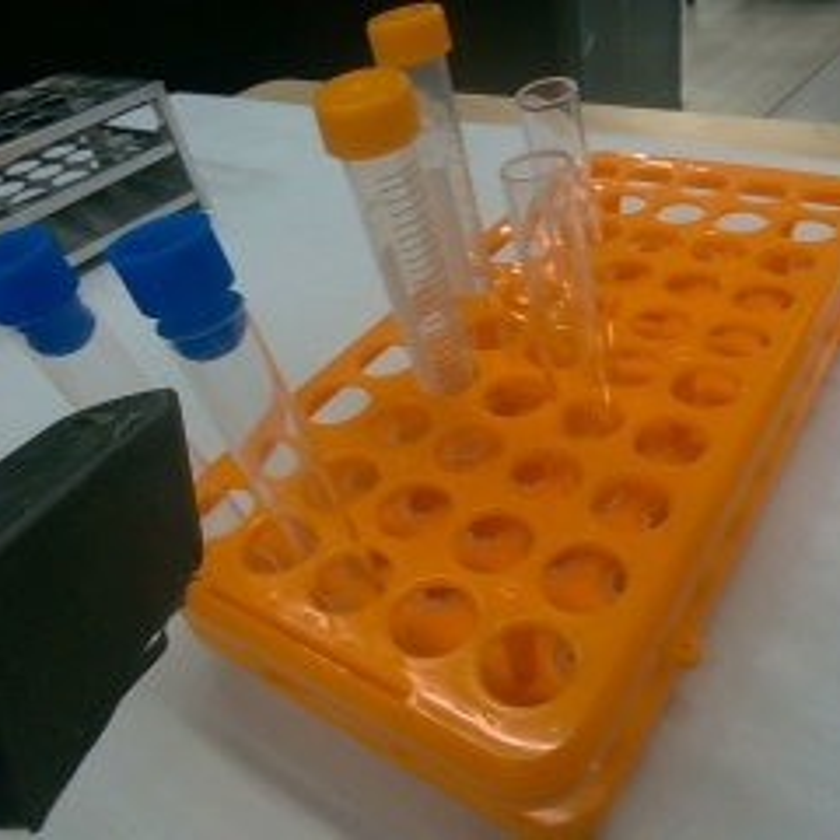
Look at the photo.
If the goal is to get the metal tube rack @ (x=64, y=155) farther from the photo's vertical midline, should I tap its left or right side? Right.
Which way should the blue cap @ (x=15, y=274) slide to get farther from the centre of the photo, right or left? Left.
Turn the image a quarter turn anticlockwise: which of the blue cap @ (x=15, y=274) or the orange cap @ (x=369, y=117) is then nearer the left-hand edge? The orange cap.
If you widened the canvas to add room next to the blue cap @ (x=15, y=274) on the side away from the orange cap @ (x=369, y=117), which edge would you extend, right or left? Left.
